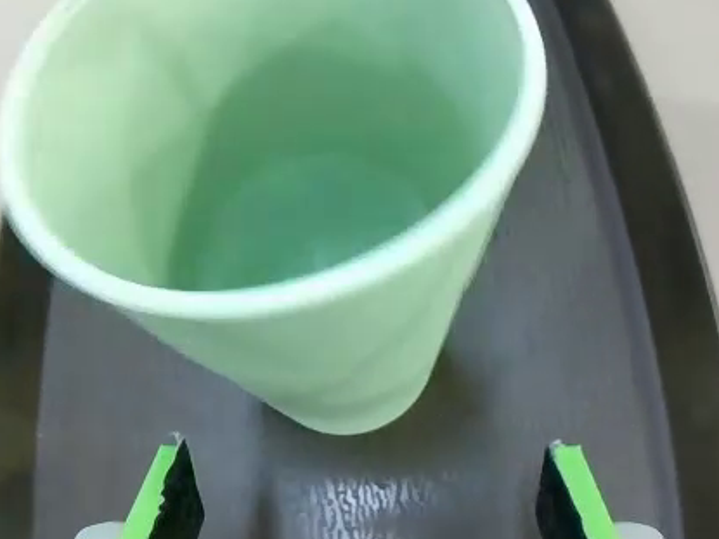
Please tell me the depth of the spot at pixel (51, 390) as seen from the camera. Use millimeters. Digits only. 235
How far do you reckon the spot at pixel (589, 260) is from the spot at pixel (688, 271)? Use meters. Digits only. 0.040
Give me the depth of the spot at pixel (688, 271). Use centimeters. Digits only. 21.7
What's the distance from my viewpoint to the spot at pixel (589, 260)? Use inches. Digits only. 9.3
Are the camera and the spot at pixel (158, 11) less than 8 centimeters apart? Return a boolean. False
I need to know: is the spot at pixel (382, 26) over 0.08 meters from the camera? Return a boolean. True
